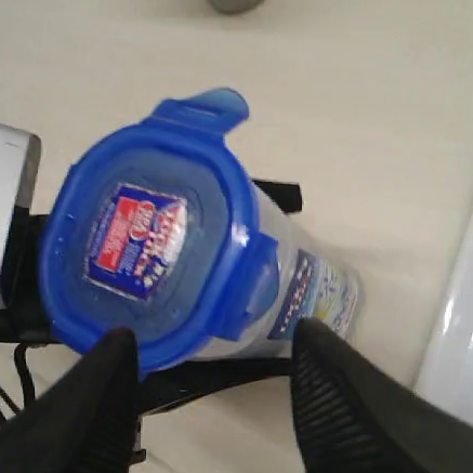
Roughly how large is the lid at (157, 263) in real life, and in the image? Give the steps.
Real span ≈ 7.6 cm
Endpoints: (128, 126), (178, 361)
Span in pixels = √((178 - 128)² + (361 - 126)²) = 240 px
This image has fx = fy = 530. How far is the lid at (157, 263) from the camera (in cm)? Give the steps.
Depth = focal length · real span / span in pixels = 530 · 7.6 / 240 = 16.8 cm
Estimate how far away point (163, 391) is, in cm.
21.9
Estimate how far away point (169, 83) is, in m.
0.425
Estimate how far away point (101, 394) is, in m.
0.085
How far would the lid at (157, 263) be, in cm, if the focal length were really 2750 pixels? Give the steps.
Depth = focal length · real span / span in pixels = 2750 · 7.6 / 240 = 87.1 cm
